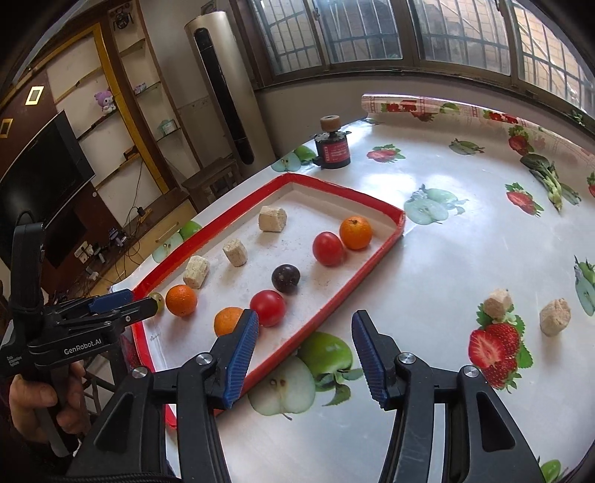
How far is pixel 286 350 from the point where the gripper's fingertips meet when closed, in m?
0.05

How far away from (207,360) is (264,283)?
0.16m

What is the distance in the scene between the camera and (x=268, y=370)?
0.518ft

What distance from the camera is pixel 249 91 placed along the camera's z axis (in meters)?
1.50

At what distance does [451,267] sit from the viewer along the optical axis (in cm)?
19.4

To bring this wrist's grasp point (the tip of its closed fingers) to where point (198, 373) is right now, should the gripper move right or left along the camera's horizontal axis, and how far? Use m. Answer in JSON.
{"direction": "left", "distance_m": 0.038}

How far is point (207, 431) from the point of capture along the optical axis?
44 millimetres

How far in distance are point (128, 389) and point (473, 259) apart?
280 mm

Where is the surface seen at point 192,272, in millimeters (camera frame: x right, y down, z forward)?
(-128, 19, 242)

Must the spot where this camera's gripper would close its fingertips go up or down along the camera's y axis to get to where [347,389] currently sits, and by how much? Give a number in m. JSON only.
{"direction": "down", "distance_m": 0.064}

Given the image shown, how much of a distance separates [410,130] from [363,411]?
22.12 inches

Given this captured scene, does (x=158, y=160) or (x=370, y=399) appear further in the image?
(x=158, y=160)

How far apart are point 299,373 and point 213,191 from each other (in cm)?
215.0

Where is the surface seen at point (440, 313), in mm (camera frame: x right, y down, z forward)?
(119, 50, 168)

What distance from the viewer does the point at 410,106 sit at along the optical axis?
0.40 meters

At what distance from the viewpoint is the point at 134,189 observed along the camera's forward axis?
1.53 meters

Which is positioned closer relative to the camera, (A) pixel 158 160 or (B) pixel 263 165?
(A) pixel 158 160

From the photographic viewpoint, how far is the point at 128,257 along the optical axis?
132.5 centimetres

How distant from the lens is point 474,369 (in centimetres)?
6.1

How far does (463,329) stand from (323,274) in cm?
14.5

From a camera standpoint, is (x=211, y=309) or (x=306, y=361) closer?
(x=306, y=361)

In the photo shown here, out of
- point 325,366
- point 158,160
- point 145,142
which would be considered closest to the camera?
point 325,366

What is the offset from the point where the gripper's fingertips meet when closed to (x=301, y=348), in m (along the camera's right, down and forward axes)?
(-0.003, 0.041, 0.052)

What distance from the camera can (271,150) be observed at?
1941mm

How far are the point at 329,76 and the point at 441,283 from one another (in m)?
1.62

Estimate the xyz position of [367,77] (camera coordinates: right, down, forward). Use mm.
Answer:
(396, -1099, 1050)

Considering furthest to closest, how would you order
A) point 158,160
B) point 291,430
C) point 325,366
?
point 158,160 → point 325,366 → point 291,430
